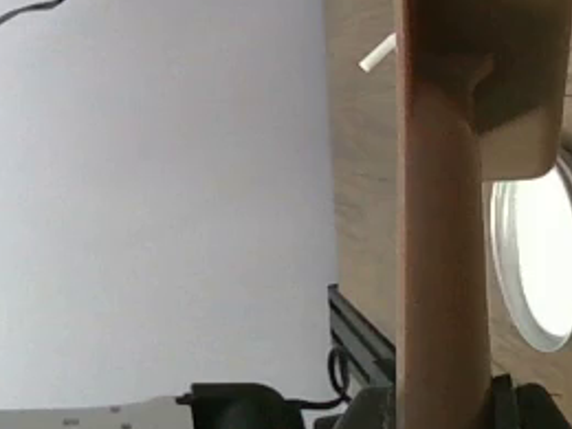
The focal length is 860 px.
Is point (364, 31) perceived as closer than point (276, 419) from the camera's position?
No

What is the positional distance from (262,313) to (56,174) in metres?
0.230

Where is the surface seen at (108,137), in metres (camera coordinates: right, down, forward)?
(-0.157, -0.072, 0.813)

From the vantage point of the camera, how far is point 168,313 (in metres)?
0.846

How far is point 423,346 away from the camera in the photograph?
3.34 inches

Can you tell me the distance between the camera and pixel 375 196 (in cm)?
64.0

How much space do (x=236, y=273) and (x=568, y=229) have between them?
0.551m

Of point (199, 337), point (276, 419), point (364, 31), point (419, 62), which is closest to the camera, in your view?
point (419, 62)

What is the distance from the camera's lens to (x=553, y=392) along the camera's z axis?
36.4cm

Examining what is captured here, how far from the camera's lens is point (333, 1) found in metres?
0.721

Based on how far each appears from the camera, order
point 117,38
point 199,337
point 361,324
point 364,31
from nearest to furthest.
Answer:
point 364,31 → point 361,324 → point 117,38 → point 199,337

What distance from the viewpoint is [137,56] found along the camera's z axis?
0.806 m

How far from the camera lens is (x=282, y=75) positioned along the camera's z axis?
0.825 metres

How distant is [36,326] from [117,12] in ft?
0.956

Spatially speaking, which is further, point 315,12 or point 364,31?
point 315,12

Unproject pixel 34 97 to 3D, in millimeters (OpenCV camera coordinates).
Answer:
(-219, -105, 800)

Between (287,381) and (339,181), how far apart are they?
0.226 meters

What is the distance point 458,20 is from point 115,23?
73.0 cm

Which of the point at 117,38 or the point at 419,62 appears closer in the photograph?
the point at 419,62

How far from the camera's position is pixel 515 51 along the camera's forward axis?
0.111m

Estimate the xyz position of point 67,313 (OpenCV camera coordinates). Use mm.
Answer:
(-193, 87, 831)

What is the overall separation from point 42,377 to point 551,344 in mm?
596

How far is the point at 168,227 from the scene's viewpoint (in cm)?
83.3
